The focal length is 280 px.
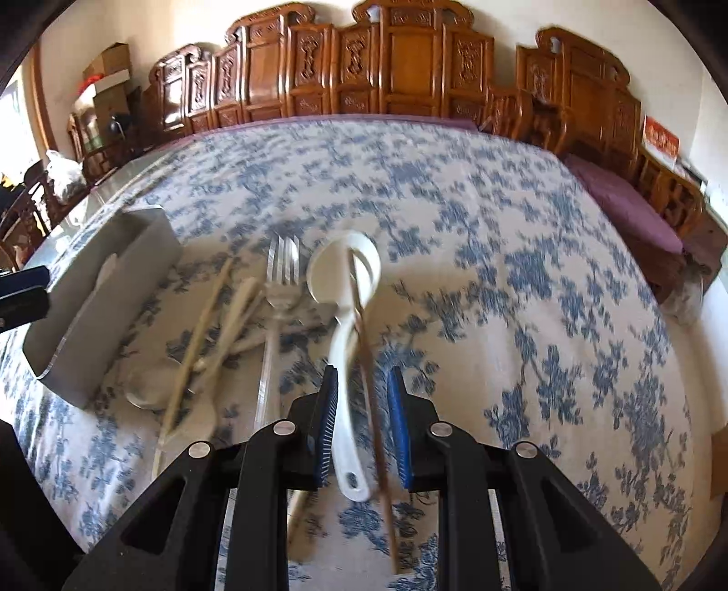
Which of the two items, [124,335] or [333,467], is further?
[124,335]

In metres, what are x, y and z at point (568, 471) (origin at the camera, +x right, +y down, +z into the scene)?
(0.125, 0.100, 0.113)

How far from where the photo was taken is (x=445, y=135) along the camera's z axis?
0.473 metres

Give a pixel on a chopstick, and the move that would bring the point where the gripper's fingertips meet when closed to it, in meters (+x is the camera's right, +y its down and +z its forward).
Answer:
[367, 365], offset (0.002, -0.002, 0.035)

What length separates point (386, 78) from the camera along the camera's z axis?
2.978 feet

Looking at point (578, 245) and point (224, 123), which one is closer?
point (578, 245)

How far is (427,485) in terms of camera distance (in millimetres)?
65

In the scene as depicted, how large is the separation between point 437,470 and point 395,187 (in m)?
0.311

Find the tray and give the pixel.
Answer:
[105,291]

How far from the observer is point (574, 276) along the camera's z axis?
21.5cm

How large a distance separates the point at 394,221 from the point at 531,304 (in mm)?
150

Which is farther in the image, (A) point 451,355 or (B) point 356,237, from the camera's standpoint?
(B) point 356,237

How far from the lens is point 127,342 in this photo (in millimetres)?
181

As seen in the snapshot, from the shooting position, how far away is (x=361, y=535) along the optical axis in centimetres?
10.6

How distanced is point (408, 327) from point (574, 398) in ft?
0.430

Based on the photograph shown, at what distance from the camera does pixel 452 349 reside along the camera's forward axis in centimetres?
17.4

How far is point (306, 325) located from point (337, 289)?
0.111 feet

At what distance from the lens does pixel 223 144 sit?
1.705 feet

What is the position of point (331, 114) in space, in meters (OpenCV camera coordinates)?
(-0.143, -0.890, 1.068)
